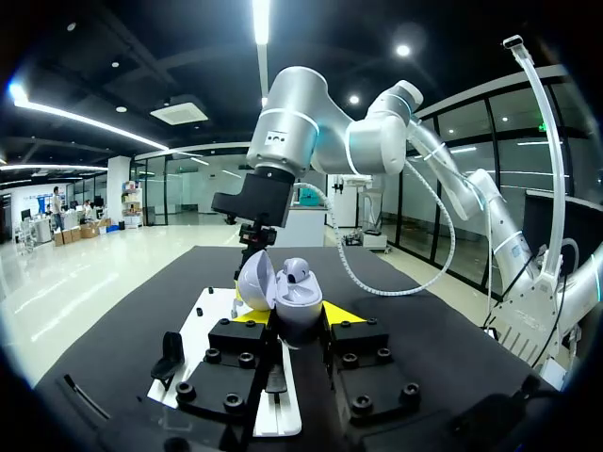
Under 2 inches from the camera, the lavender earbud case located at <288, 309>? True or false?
False
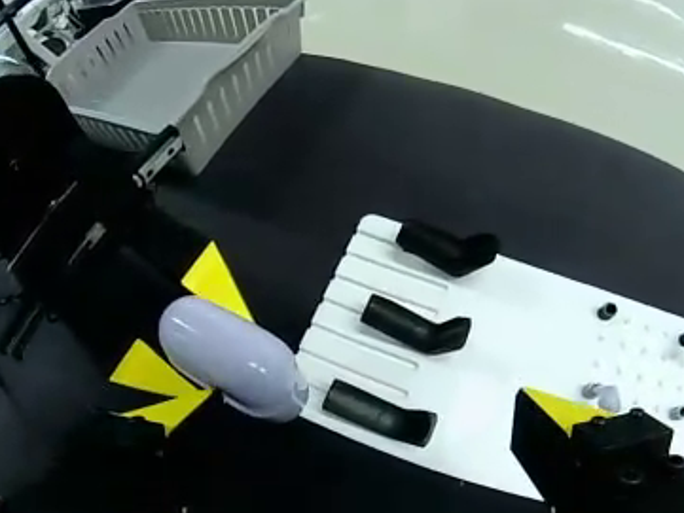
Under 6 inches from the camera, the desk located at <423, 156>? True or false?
False
